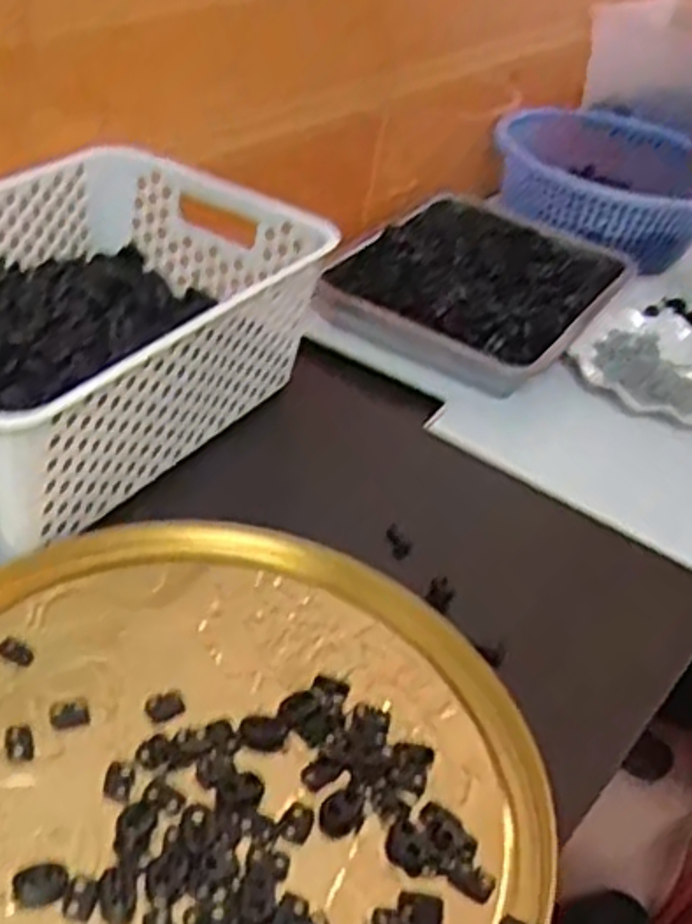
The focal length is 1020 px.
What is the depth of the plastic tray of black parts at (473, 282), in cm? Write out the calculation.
Edge pixels: (314, 308), (634, 268)
True size ≈ 32.6 cm
Size in pixels = sqrt((634 - 314)^2 + (308 - 268)^2) = 322 px
Distance = focal length * true size / size in pixels = 1020 * 32.6 / 322 = 103.3 cm
